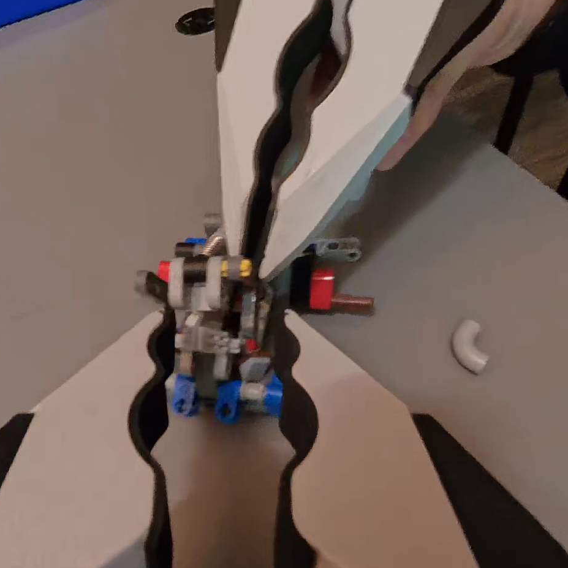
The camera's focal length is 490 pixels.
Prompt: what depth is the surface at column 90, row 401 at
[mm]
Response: 92

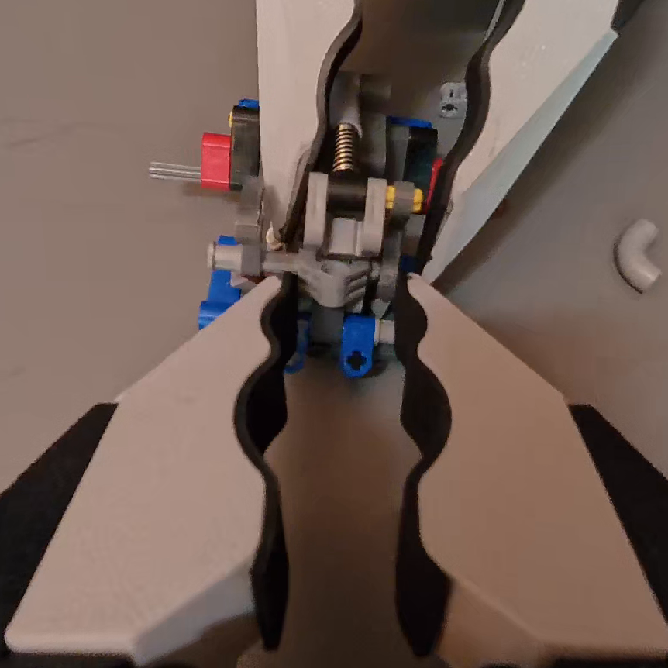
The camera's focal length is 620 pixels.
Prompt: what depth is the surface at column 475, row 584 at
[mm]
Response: 68

